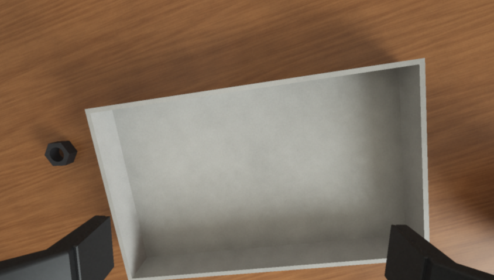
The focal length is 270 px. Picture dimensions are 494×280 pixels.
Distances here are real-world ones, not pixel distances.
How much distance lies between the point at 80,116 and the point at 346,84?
18.0 cm

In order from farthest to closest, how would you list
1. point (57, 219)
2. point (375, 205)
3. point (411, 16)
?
point (57, 219)
point (375, 205)
point (411, 16)

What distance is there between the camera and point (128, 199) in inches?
7.42

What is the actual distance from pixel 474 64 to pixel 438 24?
0.108 ft

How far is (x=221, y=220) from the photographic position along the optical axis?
0.19 meters

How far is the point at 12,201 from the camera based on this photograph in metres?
0.21

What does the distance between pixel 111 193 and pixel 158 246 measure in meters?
0.06

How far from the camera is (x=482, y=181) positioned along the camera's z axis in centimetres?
17.6

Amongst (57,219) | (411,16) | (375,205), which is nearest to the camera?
(411,16)

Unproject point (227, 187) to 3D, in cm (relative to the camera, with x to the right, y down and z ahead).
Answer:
(-1.4, 3.3, 18.8)

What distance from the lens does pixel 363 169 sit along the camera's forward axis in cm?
17.8

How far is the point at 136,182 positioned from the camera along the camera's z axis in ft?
0.63

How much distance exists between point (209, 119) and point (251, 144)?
0.109 feet

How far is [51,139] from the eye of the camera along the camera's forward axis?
19.4 cm

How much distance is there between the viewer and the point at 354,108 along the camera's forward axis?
0.17m

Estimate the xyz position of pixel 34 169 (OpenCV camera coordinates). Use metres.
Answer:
(-0.157, 0.022, 0.200)

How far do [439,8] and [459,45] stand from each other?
0.083ft

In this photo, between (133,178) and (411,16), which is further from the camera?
(133,178)

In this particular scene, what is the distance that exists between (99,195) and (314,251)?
6.26 inches

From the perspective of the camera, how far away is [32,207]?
0.21 m

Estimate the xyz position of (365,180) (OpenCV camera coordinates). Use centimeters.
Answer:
(7.9, 2.7, 17.9)
